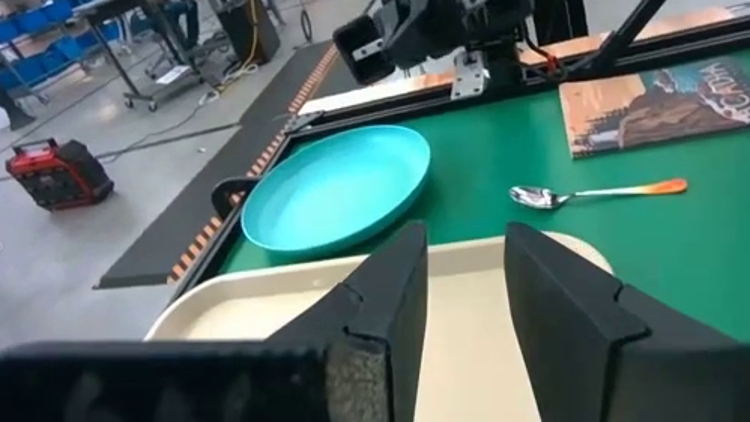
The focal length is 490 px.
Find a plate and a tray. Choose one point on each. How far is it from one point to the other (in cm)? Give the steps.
Plate: at (331, 197), depth ≈ 78.0 cm
Tray: at (236, 308), depth ≈ 58.5 cm
Offset across the image ≈ 14.2 cm
Depth offset = 78.0 − 58.5 = 19.5 cm
Distance = √(offset across the image² + depth offset²) = √(14.2² + 19.5²) = 24.1 cm
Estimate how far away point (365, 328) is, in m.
0.061
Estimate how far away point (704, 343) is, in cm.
5.9
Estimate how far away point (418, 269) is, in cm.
8.5
